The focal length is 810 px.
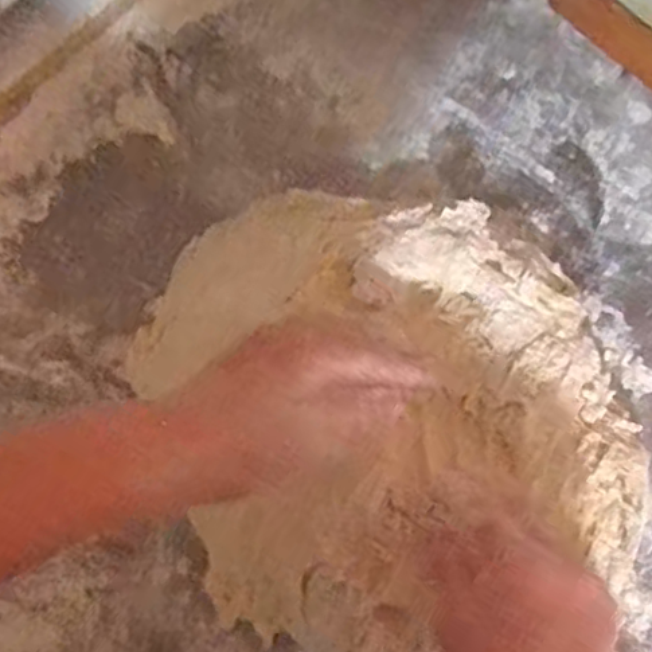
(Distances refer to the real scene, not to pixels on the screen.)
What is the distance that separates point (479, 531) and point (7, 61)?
425 mm

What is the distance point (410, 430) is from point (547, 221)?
0.581ft

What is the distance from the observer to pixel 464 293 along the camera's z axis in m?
0.456

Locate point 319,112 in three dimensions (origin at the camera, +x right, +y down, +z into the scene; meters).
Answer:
(-0.003, -0.139, 0.551)

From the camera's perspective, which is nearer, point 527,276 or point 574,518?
point 574,518

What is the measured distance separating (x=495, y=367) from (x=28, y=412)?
286 millimetres

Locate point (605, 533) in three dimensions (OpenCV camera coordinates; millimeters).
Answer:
(154, 113, 425)

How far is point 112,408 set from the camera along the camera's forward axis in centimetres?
50.5

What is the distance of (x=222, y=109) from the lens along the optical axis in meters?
0.559

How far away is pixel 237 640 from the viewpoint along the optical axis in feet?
1.497

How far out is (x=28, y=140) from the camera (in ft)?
1.838

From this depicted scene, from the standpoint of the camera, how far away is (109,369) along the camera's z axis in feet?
1.682

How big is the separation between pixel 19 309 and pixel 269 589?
240 mm

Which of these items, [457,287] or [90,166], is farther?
[90,166]

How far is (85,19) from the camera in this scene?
575mm

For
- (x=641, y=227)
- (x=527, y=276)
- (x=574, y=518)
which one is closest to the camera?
(x=574, y=518)

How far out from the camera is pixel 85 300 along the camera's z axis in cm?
53.1

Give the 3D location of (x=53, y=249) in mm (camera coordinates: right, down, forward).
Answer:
(-174, -47, 541)

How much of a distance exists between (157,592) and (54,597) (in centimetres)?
5.9

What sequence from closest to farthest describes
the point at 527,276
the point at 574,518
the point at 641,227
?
1. the point at 574,518
2. the point at 527,276
3. the point at 641,227

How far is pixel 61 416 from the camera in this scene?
50.4cm

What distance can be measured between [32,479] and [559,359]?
32.1 centimetres
